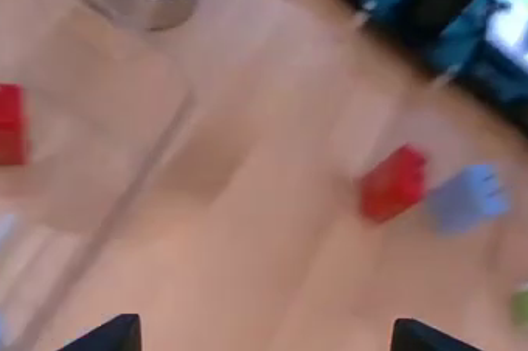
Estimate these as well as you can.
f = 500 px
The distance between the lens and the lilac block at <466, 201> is 431 mm.
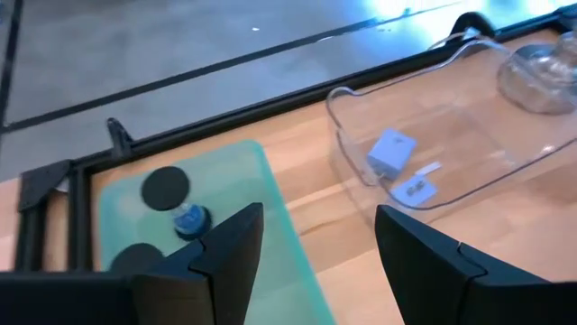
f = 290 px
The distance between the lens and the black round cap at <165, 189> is 277 mm.
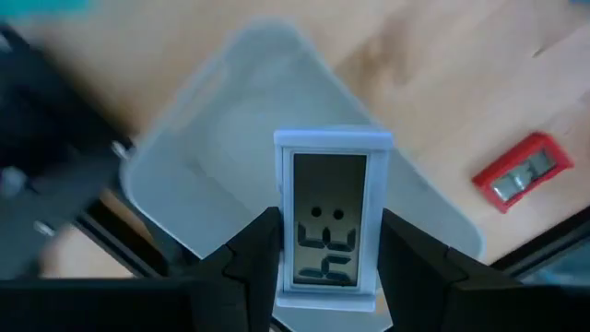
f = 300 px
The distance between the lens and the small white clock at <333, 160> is 91 mm.
